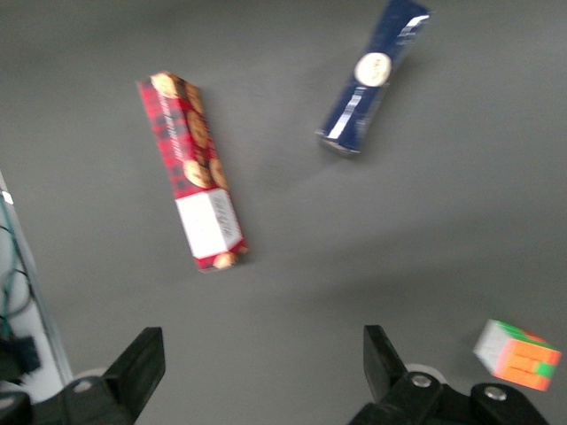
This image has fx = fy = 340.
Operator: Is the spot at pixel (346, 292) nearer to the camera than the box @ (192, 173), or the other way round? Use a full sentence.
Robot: Comparing how far the box @ (192, 173) and the spot at pixel (346, 292) are from the camera, the nearer is the box @ (192, 173).
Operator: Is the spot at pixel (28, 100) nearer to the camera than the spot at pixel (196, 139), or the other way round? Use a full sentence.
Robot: Comparing how far the spot at pixel (196, 139) and the spot at pixel (28, 100) are from the camera, the nearer is the spot at pixel (196, 139).
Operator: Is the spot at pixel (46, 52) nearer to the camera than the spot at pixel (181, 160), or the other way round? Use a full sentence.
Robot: Comparing how far the spot at pixel (181, 160) and the spot at pixel (46, 52) are from the camera, the nearer is the spot at pixel (181, 160).
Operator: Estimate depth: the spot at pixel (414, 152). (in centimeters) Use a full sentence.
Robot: Looking through the camera, the spot at pixel (414, 152) is about 46.1 centimetres away.
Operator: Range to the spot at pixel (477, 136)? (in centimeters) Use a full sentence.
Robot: The spot at pixel (477, 136) is at a depth of 45.3 centimetres.
